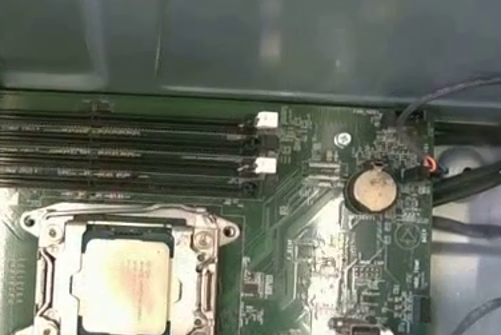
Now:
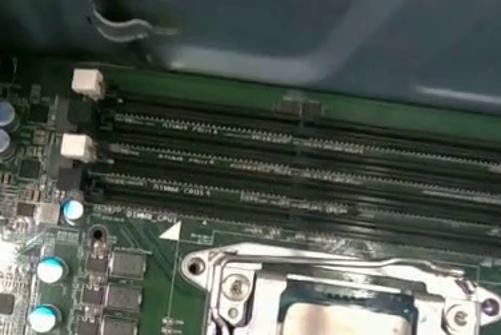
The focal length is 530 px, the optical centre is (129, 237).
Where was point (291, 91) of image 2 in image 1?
[89, 95]
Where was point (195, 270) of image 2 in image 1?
[29, 223]
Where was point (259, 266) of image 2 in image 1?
[70, 217]
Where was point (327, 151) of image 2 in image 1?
[114, 135]
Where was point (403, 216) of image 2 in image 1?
[167, 175]
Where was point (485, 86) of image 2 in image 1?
[208, 83]
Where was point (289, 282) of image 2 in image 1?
[88, 226]
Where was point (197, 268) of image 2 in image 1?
[31, 222]
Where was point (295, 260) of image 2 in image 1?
[93, 211]
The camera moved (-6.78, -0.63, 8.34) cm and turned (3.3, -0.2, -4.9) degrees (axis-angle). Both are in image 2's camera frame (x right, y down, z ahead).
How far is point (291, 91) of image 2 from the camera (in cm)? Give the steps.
Same point in image 1: (89, 95)
Lens distortion: small
Corrected for the turn = (89, 95) rotated by (-3.3, 0.2, 4.9) degrees = (102, 124)
Shift in x = 102 - 291 = -189 px
Pixels from centre = 102 - 129 = -27 px
Depth = (focal length * move right - pixels from centre * move ahead) / shift = (530 * (-6.78) - (-27) * 8.34) / (-189) = (-3593.4 - (-225.18)) / (-189) = -3368.22 / (-189) = 17.8 cm
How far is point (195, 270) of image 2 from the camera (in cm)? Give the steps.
Same point in image 1: (29, 223)
Lens distortion: small
Corrected for the turn = (29, 223) rotated by (-3.3, 0.2, 4.9) degrees = (31, 245)
Shift in x = 31 - 195 = -164 px
Pixels from centre = 31 - 129 = -98 px
Depth = (focal length * move right - pixels from centre * move ahead) / shift = (530 * (-6.78) - (-98) * 8.34) / (-164) = (-3593.4 - (-817.32)) / (-164) = -2776.08 / (-164) = 16.9 cm
